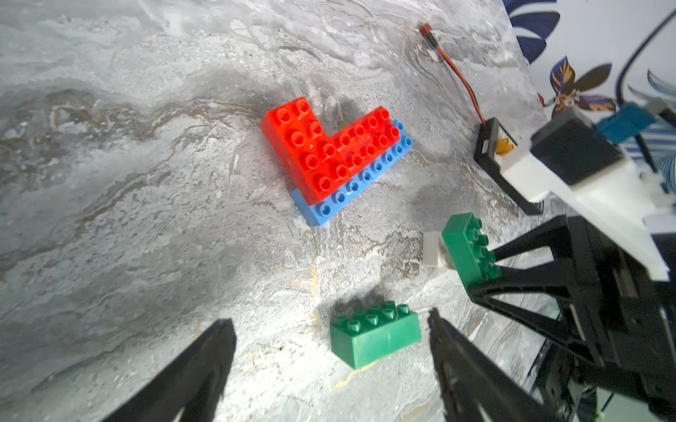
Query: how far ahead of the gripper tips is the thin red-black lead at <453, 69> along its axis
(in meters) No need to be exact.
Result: 0.29 meters.
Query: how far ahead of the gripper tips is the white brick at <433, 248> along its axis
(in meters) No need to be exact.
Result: 0.12 meters.
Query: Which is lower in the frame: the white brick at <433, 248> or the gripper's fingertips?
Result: The gripper's fingertips.
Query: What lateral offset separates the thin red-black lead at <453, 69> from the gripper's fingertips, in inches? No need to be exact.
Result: Right by 6 inches.
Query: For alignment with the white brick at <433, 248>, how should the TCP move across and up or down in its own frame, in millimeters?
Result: Right by 98 millimeters; down by 56 millimeters.
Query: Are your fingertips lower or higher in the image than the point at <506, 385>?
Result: Higher.
